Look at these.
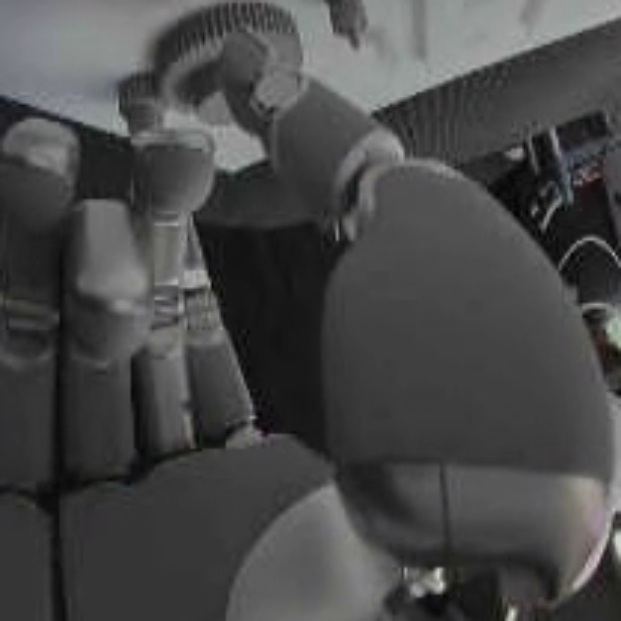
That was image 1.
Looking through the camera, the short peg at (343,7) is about 12.3 centimeters away.
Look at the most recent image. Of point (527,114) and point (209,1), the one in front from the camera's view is point (209,1).
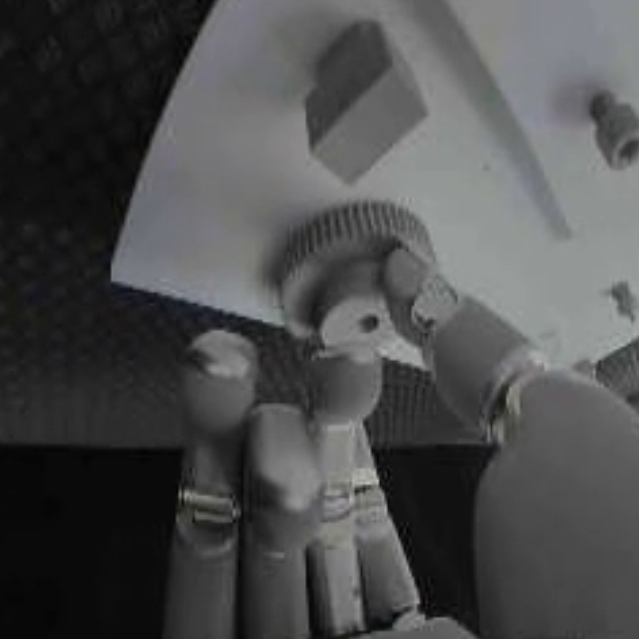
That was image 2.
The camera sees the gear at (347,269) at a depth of 12.6 centimeters.
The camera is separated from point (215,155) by 9.6 centimeters.
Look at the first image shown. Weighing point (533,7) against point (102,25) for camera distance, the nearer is point (102,25).
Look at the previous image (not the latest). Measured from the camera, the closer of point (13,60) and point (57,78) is point (13,60).
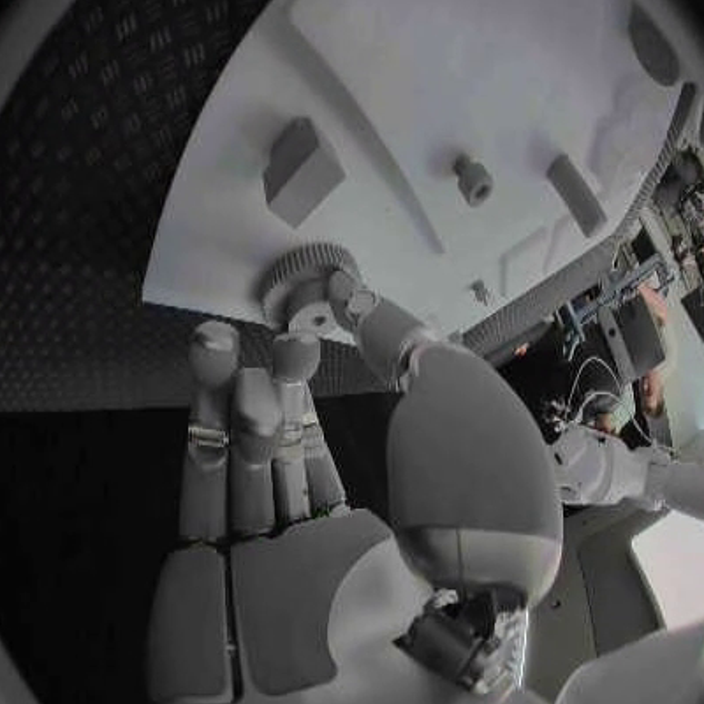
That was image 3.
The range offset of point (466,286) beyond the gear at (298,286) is 10.0 centimeters.
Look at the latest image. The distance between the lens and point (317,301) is 11.8 centimeters.
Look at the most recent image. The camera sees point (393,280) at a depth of 16.6 centimeters.
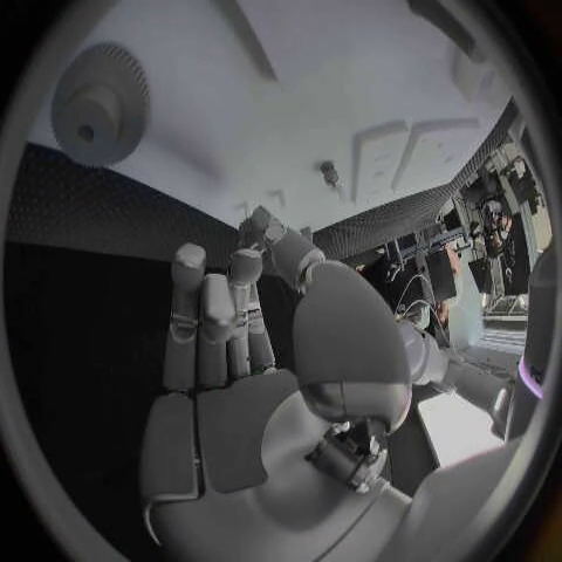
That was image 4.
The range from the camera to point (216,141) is 8.7 centimeters.
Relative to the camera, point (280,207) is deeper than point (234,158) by 8.5 centimeters.
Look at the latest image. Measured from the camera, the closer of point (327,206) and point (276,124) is point (276,124).
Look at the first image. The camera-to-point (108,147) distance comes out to 20.1 centimeters.
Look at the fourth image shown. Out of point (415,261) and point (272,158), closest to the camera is point (272,158).
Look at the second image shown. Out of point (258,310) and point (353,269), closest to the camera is point (353,269).
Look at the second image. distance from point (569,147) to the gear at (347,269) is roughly 7.8 centimeters
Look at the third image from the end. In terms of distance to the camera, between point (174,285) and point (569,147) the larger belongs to point (174,285).
